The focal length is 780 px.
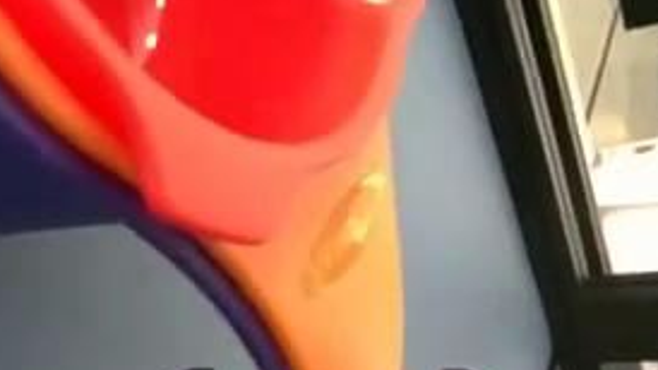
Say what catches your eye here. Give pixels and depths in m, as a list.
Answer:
- orange-and-purple handle (339, 318): 0.097 m

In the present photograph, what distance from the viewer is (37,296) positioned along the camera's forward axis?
12.2 cm

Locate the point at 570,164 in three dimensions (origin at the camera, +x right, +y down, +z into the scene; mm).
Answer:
(123, -9, 416)

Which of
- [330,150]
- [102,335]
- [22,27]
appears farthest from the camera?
[102,335]

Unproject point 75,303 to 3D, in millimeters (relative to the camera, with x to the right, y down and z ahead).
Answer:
(-44, 20, 129)

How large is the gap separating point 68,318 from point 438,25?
0.710 feet

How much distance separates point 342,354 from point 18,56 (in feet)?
0.179

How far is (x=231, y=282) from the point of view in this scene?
82mm

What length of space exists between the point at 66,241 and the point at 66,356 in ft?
0.064

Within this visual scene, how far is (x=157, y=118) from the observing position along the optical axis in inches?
2.60

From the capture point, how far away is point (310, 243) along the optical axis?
0.092 meters

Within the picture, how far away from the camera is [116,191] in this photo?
0.068 m

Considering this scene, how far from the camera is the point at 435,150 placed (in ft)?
0.946

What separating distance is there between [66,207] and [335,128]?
0.111 feet

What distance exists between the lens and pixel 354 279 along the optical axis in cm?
10.1

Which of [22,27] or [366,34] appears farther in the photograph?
[366,34]

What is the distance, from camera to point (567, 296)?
15.11 inches

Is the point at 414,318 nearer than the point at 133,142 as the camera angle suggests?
No
